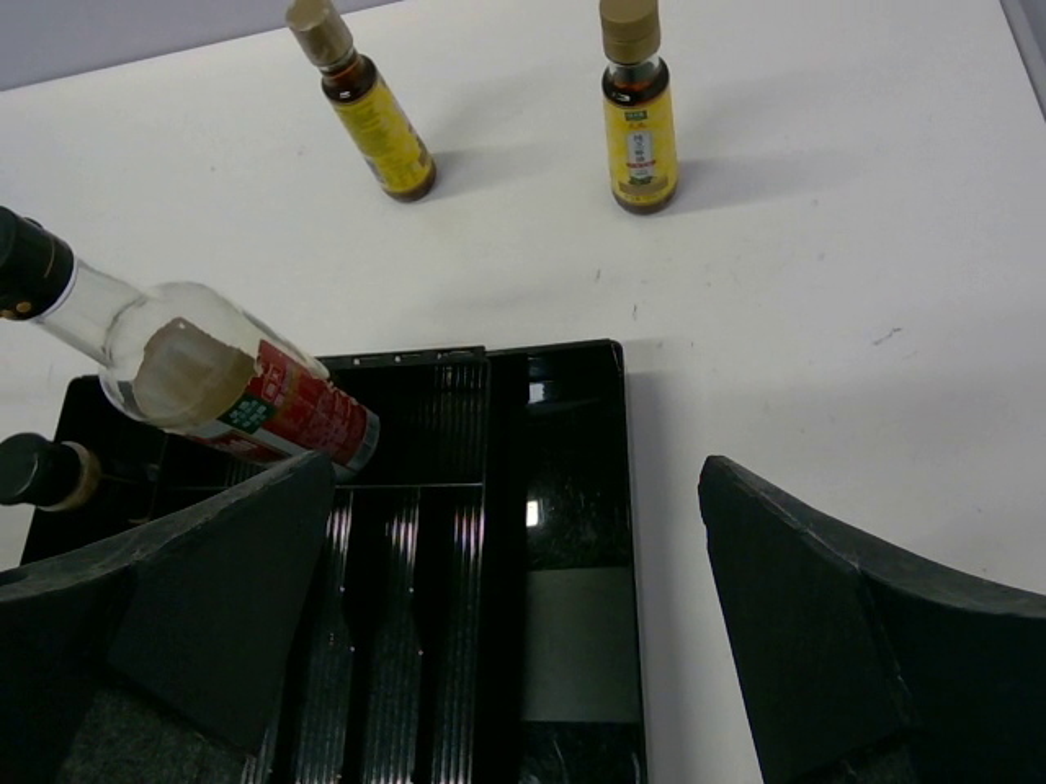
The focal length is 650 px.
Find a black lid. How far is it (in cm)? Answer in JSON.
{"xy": [35, 257], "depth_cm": 19.7}
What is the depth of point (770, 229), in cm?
41.6
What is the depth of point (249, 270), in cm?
48.8
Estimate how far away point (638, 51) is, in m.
0.313
